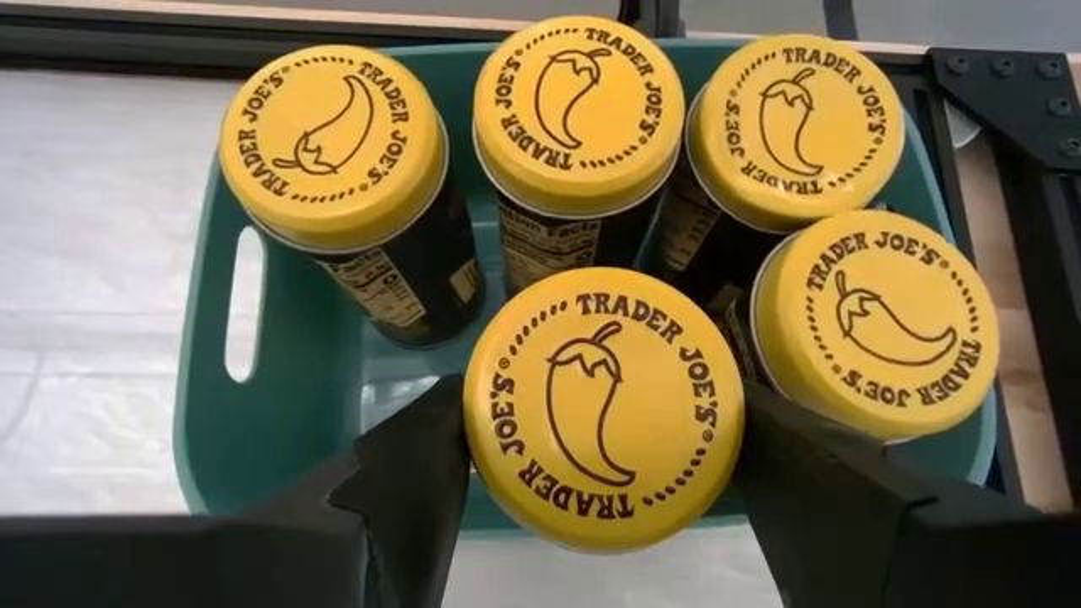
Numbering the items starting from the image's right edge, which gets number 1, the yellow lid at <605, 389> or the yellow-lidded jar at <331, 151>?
the yellow lid

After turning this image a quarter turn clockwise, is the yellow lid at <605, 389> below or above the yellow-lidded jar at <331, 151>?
below

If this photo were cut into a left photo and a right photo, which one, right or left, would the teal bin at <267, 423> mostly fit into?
left

